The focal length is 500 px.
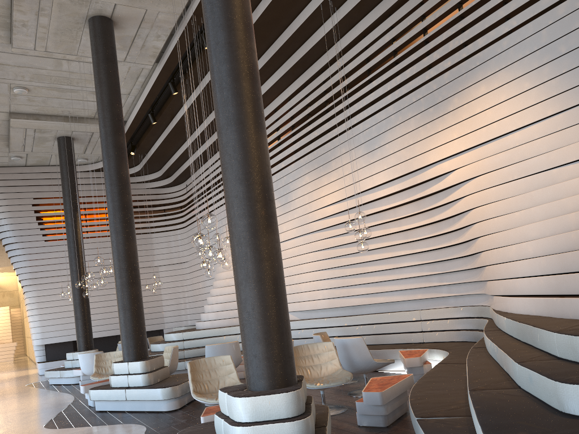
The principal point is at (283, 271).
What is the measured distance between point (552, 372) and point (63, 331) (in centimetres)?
1462

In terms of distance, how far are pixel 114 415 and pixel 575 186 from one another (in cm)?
640

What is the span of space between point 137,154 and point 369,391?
1156cm

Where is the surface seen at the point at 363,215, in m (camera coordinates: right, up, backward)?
(1.13, 0.79, -7.04)

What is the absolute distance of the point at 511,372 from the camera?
3.51 m

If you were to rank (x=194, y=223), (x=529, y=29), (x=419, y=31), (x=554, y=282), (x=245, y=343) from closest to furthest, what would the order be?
(x=245, y=343) → (x=554, y=282) → (x=529, y=29) → (x=419, y=31) → (x=194, y=223)

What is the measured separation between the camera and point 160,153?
13.8 metres

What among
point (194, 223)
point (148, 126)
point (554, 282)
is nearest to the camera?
point (554, 282)

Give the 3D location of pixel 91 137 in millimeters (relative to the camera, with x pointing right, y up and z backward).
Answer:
(-4839, 3379, -12575)

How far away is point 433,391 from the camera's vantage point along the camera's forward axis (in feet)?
14.4

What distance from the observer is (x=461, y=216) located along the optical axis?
645cm

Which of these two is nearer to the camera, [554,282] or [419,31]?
[554,282]

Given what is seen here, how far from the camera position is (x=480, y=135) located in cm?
590

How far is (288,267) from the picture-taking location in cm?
1005

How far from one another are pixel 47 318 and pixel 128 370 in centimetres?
891

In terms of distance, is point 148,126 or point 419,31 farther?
point 148,126

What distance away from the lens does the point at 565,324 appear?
3.50 metres

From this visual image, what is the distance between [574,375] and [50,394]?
10.1 m

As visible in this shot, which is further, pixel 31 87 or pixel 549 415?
pixel 31 87

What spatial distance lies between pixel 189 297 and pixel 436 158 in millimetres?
10443

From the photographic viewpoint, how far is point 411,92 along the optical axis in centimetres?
691

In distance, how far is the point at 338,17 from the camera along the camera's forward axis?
7525 mm

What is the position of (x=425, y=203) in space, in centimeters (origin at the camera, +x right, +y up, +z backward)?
(200, 95, -703)
